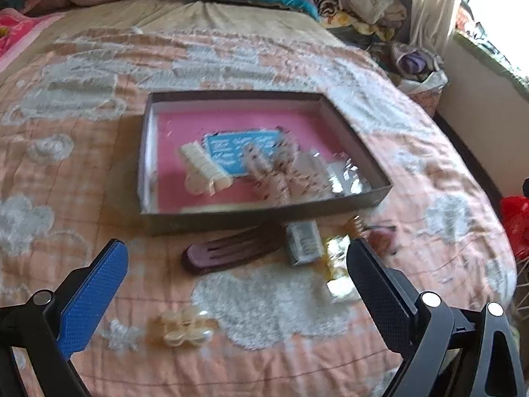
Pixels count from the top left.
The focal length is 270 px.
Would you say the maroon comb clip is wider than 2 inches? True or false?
False.
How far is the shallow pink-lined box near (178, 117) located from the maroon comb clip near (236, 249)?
9.3 inches.
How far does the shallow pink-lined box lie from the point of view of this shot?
16.1 inches.
